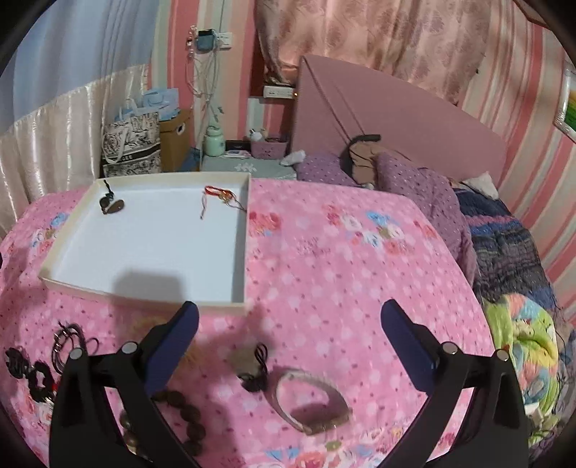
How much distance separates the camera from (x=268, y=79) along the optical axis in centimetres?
89.3

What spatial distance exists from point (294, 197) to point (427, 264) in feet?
0.829

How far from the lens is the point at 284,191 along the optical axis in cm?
37.8

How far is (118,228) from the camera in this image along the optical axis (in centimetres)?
27.8

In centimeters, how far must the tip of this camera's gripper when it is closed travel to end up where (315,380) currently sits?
11.8

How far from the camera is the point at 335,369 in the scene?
0.195m

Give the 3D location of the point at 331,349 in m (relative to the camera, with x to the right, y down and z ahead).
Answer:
(0.045, 0.119, 0.210)

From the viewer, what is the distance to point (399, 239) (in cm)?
34.0

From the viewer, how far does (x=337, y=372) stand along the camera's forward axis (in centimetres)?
19.3

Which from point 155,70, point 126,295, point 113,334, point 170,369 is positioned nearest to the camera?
point 170,369

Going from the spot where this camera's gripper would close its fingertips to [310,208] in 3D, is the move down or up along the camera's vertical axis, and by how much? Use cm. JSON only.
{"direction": "up", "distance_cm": 8.1}

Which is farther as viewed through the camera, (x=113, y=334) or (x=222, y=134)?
(x=222, y=134)

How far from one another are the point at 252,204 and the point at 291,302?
6.89 inches

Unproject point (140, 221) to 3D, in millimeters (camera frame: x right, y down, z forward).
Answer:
(-235, -24, 296)

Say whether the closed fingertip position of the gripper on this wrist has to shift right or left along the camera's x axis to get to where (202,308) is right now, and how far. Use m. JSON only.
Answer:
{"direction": "left", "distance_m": 0.087}

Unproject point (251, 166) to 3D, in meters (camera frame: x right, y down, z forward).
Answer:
(-0.174, -0.336, 1.014)

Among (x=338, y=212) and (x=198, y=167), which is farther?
(x=198, y=167)

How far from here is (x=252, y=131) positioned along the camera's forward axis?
1.016 m

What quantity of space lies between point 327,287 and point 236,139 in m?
1.078

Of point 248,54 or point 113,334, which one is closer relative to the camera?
point 113,334

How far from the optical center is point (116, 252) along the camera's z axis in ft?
0.817

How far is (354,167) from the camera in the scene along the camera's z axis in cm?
97.1

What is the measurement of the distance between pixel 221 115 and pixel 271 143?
0.311 m

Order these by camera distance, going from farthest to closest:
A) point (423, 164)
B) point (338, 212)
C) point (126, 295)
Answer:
point (423, 164), point (338, 212), point (126, 295)

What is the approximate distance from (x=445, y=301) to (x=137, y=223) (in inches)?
19.23

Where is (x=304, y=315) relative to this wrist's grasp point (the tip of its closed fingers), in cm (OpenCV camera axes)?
(1.7, 5.1, 10.7)

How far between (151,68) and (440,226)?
1.505 metres
